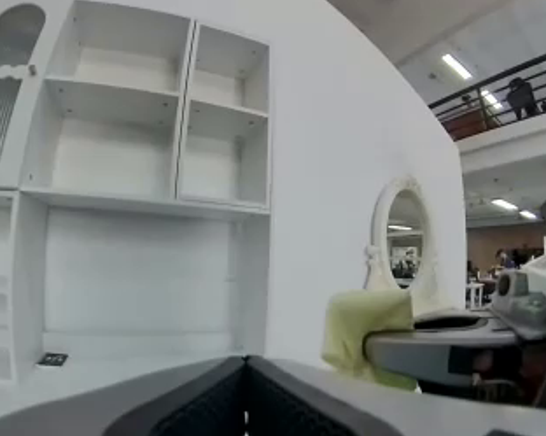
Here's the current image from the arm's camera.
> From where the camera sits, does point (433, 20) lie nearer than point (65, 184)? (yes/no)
no
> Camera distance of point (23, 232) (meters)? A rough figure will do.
It's about 0.51 meters away.
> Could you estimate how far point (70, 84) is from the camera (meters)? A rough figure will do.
The depth is 0.57 meters.
